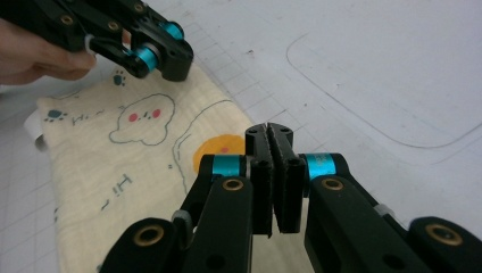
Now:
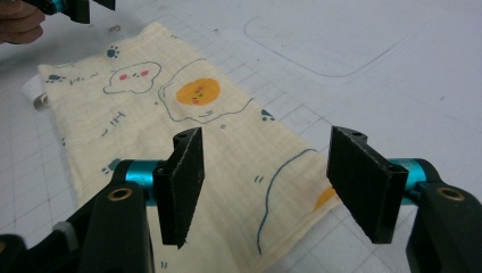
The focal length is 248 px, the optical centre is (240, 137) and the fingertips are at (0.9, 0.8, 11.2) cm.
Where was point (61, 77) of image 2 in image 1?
[63, 114]
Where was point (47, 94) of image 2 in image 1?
[46, 137]
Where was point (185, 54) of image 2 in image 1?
[204, 88]
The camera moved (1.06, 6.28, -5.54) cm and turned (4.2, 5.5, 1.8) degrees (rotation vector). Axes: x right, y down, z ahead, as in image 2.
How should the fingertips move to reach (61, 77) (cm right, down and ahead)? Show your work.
Same point in image 1: (63, 114)
Lens distortion: small
Without the rotation = (63, 114) rotated by (-4.2, -5.5, -1.8) degrees = (25, 138)
Shift in y = 138 - 77 = 61 px
Pixels from centre = 138 - 137 = 1 px
Depth = (focal length * move down - pixels from centre * move ahead) / shift = (248 * 6.28 - 1 * (-5.54)) / 61 = (1557.44 - (-5.54)) / 61 = 1562.98 / 61 = 25.6 cm
Right of the camera: about -18.6 cm
Down from the camera: about -6.2 cm
From the fingertips = (right, down, depth) - fingertips = (-18.6, -6.2, 25.6) - (0.9, 0.8, 11.2) = (-19.5, -7.0, 14.4) cm
Between the fingers? no
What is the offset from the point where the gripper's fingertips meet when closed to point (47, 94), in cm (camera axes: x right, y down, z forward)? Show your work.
Same point in image 1: (46, 137)
Lens distortion: small
Without the rotation = (46, 137) rotated by (-4.2, -5.5, -1.8) degrees = (4, 163)
Shift in y = 163 - 94 = 69 px
Pixels from centre = 163 - 137 = 26 px
Depth = (focal length * move down - pixels from centre * move ahead) / shift = (248 * 6.28 - 26 * (-5.54)) / 69 = (1557.44 - (-144.04)) / 69 = 1701.48 / 69 = 24.7 cm
Right of the camera: about -19.5 cm
Down from the camera: about -4.2 cm
From the fingertips = (right, down, depth) - fingertips = (-19.5, -4.2, 24.7) - (0.9, 0.8, 11.2) = (-20.4, -5.0, 13.5) cm
Between the fingers? no
